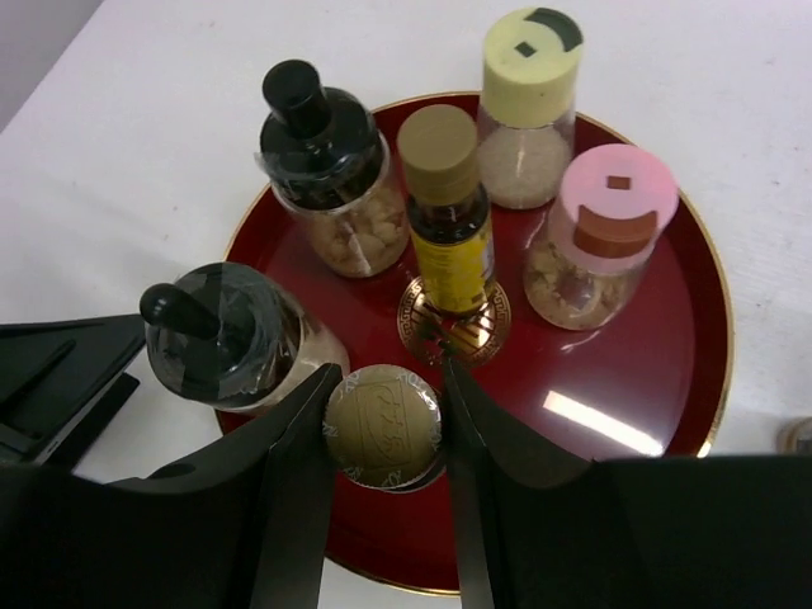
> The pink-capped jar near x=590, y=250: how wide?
5 centimetres
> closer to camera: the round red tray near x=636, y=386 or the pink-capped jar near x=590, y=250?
the pink-capped jar
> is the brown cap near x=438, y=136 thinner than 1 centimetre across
no
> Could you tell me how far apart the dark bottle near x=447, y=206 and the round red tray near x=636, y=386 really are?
17 centimetres
